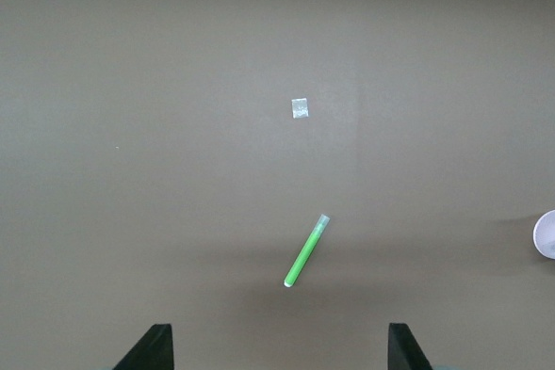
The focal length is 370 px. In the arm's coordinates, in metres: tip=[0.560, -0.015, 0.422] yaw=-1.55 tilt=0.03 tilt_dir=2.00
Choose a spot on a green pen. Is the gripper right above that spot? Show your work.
Green pen: pixel (323, 221)
Where the gripper would land: (305, 206)
Error right in the picture: about 0.029 m
Error up in the picture: about -0.025 m
Picture right, in the arm's axes = (cos(yaw), sin(yaw)) = (cos(-1.55), sin(-1.55)) = (0.021, -1.000)
Picture up, in the arm's axes = (-sin(yaw), cos(yaw)) = (1.000, 0.021)
Move = error right * picture right + error up * picture up = 0.029 * (0.021, -1.000) + (-0.025) * (1.000, 0.021) = (-0.024, -0.030) m
Target = tip + move = (0.560, -0.015) + (-0.024, -0.030) = (0.536, -0.045) m
Length of the move = sqrt((-0.024)^2 + (-0.030)^2) = 0.038 m
Lined up (within 0.02 m)? 0.038 >= 0.02, so no
